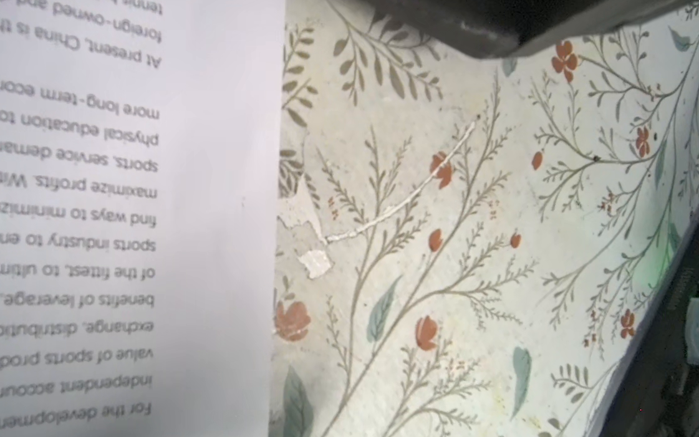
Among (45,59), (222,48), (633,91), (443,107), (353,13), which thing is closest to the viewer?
(45,59)

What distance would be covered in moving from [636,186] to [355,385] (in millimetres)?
203

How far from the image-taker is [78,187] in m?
0.091

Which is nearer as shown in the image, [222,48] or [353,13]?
[222,48]

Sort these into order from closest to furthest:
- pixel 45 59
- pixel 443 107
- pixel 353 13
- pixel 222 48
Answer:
pixel 45 59
pixel 222 48
pixel 353 13
pixel 443 107

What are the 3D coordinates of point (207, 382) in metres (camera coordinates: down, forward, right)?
(0.042, 0.106, -0.038)

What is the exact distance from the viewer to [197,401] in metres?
0.103

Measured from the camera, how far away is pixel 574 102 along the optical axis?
0.750 feet

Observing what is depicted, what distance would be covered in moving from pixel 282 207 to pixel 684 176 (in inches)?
10.89

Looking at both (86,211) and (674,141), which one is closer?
(86,211)

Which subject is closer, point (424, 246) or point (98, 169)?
point (98, 169)

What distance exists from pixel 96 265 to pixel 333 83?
0.089 m

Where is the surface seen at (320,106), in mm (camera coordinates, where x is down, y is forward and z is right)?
(-32, 137, -10)

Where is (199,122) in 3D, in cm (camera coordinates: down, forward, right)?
(-2.4, 11.1, -4.1)

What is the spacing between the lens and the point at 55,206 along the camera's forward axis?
3.43 inches

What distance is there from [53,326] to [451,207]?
0.139 meters

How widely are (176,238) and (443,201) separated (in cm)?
10.2

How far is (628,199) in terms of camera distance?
255mm

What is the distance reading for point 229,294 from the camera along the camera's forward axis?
112mm

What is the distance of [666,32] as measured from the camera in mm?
294

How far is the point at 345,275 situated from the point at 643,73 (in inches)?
8.83

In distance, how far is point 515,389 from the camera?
187 millimetres

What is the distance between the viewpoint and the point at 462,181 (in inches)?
6.93
